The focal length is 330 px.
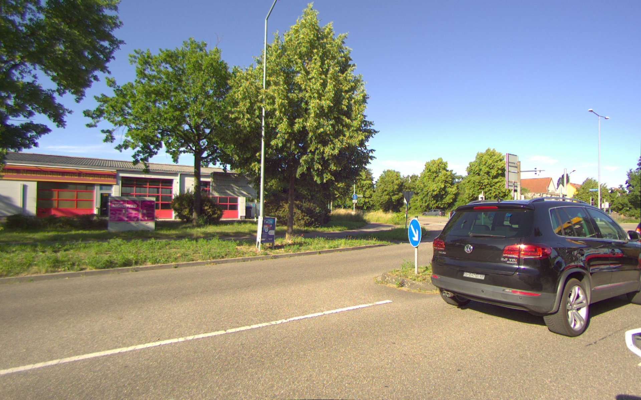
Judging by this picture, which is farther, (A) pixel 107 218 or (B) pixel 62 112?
(A) pixel 107 218

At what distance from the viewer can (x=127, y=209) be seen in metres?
16.2

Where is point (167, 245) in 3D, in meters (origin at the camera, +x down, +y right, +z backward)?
(1.38, -5.23, -11.02)

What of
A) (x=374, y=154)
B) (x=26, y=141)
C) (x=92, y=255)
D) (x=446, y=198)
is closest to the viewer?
(x=92, y=255)

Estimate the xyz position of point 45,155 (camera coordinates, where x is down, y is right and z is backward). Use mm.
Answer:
(-3716, -22966, -27178)

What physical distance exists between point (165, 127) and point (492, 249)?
66.3 feet

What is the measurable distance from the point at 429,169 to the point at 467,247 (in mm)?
71351

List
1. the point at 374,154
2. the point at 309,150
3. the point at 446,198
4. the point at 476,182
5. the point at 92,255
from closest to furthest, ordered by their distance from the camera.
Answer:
the point at 92,255 < the point at 309,150 < the point at 374,154 < the point at 476,182 < the point at 446,198

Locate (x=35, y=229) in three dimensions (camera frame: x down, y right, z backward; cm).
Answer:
(118, -1320, -1511)

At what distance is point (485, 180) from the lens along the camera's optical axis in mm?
59873

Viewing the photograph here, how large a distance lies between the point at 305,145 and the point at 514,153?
2943 centimetres

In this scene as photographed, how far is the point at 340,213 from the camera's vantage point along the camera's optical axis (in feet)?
113

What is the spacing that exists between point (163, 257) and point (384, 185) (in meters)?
71.9

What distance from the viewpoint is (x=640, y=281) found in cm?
522

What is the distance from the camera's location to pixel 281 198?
22.1 meters

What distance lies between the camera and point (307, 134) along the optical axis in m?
11.8

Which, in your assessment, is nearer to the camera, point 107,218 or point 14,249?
point 14,249

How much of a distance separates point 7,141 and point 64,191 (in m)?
10.5

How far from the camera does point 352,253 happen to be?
1168 cm

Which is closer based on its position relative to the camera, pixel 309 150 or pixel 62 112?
pixel 62 112

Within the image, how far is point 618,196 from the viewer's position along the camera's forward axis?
63782mm

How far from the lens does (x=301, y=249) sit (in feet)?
38.7

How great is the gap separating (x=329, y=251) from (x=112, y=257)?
6662 mm
